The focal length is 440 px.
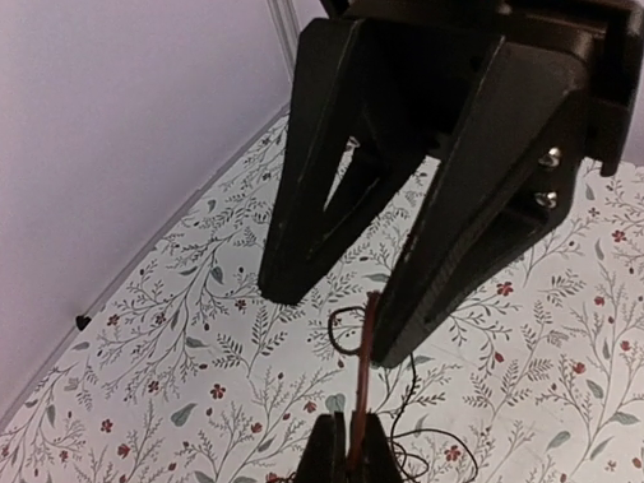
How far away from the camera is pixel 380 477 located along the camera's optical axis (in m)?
0.07

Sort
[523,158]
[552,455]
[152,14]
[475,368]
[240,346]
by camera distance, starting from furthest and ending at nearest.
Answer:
1. [152,14]
2. [240,346]
3. [475,368]
4. [552,455]
5. [523,158]

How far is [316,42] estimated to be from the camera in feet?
0.37

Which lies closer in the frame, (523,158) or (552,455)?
(523,158)

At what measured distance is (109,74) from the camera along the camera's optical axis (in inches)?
19.10

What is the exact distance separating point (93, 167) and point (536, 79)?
21.91 inches

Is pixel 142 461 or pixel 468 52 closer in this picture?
pixel 468 52

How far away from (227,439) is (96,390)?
187 millimetres

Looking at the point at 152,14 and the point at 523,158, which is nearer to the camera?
the point at 523,158

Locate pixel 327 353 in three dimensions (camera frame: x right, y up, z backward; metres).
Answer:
(0.005, -0.113, -0.427)

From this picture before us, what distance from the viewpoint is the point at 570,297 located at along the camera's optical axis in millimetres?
397

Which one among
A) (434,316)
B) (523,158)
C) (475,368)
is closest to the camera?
(523,158)

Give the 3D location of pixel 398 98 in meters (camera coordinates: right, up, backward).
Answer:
(0.024, 0.046, -0.133)

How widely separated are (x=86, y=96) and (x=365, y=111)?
0.48 meters

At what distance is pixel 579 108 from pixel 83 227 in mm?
580

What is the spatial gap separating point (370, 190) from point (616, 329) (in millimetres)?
366

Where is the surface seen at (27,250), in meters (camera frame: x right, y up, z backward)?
(-0.368, -0.017, -0.460)

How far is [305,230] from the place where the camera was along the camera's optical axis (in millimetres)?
120

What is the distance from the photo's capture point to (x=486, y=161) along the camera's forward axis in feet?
0.28

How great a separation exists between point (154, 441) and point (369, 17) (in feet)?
1.44

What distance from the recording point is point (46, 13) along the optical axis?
38.5 centimetres

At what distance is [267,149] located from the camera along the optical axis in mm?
682

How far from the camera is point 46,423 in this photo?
431 millimetres
